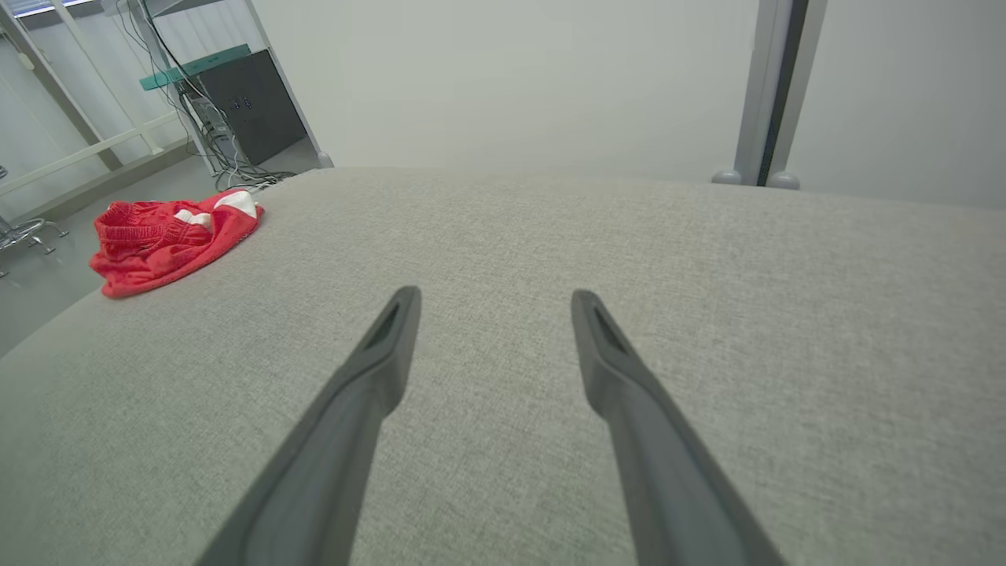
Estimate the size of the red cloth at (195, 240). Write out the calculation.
Physical size ≈ 13.8 cm
Endpoints: (99, 251), (248, 235)
Apparent size = √((248 − 99)² + (251 − 235)²) = 150 px
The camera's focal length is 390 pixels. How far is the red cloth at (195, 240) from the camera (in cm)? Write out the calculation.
Depth = focal length × physical size ÷ apparent size = 390 × 13.8 ÷ 150 = 35.9 cm
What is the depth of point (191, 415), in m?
0.214
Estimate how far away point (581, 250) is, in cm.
25.8
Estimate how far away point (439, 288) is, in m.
0.253
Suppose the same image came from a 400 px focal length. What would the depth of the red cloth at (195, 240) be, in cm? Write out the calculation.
Depth = focal length × physical size ÷ apparent size = 400 × 13.8 ÷ 150 = 36.8 cm
